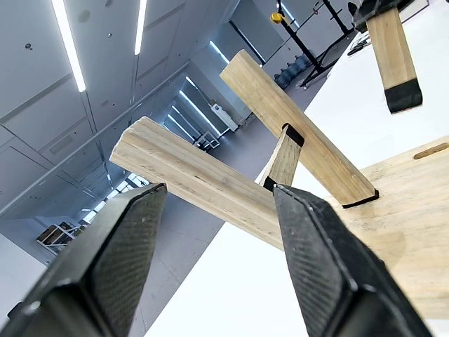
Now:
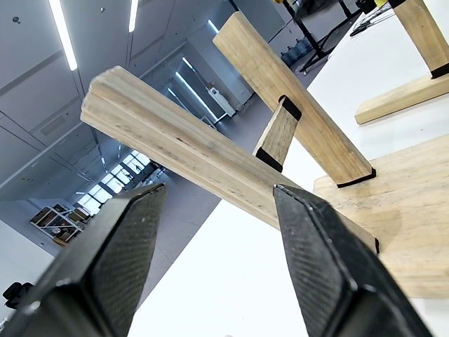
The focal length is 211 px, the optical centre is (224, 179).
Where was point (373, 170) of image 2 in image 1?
[376, 191]
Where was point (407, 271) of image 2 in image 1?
[413, 292]
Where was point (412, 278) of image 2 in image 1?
[418, 299]
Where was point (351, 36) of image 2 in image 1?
[348, 55]
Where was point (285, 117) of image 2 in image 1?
[289, 144]
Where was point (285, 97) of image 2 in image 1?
[288, 125]
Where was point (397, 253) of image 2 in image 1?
[403, 274]
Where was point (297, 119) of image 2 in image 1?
[301, 146]
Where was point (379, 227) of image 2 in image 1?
[384, 248]
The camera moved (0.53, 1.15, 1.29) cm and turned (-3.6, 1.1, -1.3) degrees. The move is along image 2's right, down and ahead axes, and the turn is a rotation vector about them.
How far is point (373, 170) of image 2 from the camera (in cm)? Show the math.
Match in image 1: (376, 191)
Lens distortion: small
With the camera's turn undone = (376, 191) rotated by (3.6, -1.1, 1.3) degrees = (369, 181)
Parallax in y = 181 − 170 = 11 px
Pixels from centre = 181 − 179 = 2 px
Depth = (focal length × move down − pixels from centre × move ahead) / parallax = (211 × 1.15 − 2 × 1.29) / 11 = (242.65 − 2.58) / 11 = 240.07 / 11 = 21.8 cm
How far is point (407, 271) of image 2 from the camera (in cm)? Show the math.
Match in image 1: (413, 292)
Lens distortion: small
With the camera's turn undone = (413, 292) rotated by (3.6, -1.1, 1.3) degrees = (398, 278)
Parallax in x = 398 − 407 = -9 px, too small to triangulate
Estimated depth ≈ 14.2 cm
